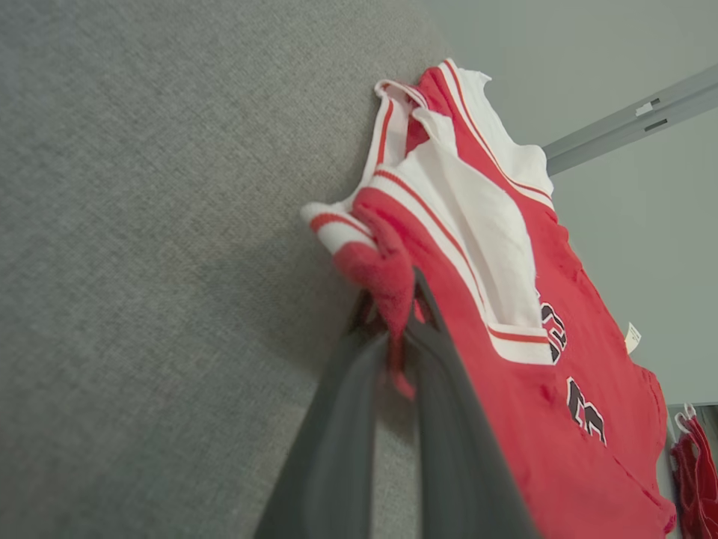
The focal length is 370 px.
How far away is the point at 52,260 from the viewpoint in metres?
0.089

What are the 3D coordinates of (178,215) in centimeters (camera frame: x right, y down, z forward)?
(-5.2, -1.5, 10.9)

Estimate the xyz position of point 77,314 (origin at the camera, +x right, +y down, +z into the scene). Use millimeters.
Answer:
(-67, 11, 90)

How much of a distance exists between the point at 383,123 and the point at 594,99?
581 millimetres

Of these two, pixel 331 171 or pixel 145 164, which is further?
pixel 331 171

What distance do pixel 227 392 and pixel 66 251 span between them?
0.054 meters

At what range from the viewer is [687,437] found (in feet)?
1.330

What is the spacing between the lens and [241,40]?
5.45 inches

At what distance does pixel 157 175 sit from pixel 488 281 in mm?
139

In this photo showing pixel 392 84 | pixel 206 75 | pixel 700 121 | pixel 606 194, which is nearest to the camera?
pixel 206 75

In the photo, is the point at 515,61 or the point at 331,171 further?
the point at 515,61

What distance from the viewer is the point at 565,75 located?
0.556 metres

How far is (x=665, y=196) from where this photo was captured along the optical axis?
1.933 ft

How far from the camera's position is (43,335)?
0.085m

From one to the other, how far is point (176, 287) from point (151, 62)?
0.071 m

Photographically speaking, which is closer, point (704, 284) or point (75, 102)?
point (75, 102)

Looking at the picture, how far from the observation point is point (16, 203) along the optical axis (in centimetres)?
8.6

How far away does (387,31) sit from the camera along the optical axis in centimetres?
21.9

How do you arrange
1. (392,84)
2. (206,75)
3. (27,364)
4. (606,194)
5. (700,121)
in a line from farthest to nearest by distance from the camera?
(606,194) > (700,121) > (392,84) > (206,75) > (27,364)

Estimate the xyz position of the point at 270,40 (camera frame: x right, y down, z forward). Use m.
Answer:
(-0.036, -0.094, 0.148)

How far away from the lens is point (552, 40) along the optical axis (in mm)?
527

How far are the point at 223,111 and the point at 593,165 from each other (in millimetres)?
699
